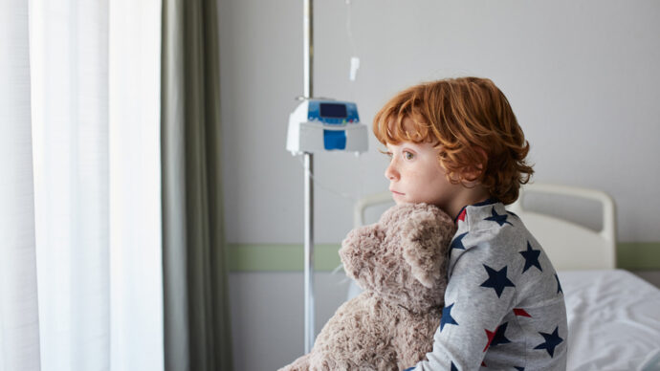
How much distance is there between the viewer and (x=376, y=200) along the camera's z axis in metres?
2.28

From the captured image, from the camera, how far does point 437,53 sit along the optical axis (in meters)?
2.34

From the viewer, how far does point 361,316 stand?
799 mm

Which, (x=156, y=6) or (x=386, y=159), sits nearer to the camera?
(x=156, y=6)

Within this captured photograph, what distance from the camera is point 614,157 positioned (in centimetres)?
238

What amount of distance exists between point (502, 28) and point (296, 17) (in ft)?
3.10

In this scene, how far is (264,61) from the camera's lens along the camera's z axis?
90.7 inches

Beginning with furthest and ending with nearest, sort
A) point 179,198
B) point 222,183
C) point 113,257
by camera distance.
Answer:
point 222,183, point 179,198, point 113,257

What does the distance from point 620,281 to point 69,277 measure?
193 cm

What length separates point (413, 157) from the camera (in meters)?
0.82

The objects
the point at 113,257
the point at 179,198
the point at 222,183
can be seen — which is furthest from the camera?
the point at 222,183

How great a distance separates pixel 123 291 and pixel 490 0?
195cm

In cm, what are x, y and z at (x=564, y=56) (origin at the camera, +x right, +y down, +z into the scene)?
(108, -59, 235)

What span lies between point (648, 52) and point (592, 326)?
1.45 metres

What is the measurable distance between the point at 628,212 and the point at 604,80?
0.63 meters

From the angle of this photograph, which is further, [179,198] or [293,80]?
[293,80]

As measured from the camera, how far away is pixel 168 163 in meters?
1.62

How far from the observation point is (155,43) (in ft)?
5.09

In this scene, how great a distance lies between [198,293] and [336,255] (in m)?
0.75

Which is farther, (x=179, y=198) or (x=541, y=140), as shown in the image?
(x=541, y=140)

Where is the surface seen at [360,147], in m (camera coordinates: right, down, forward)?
(0.09, -0.12, 1.58)

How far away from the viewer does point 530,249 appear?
75 cm

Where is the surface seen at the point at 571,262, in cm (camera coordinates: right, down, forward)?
(107, 34, 227)
